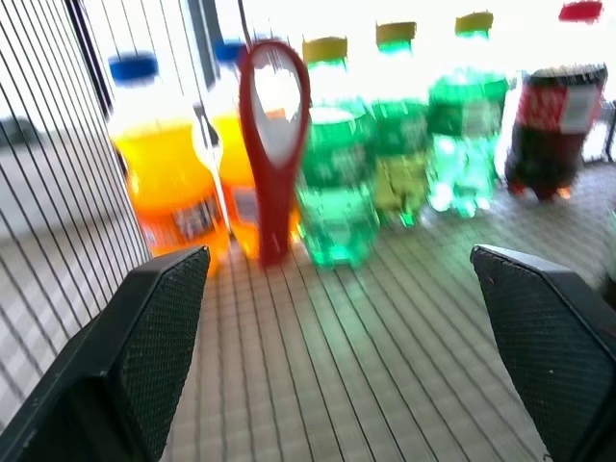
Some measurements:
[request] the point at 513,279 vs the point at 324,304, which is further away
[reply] the point at 324,304
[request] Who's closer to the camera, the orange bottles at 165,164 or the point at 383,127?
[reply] the orange bottles at 165,164
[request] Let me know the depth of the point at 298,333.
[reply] 24.6 cm
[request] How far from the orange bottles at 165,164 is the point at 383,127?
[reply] 16.6 cm
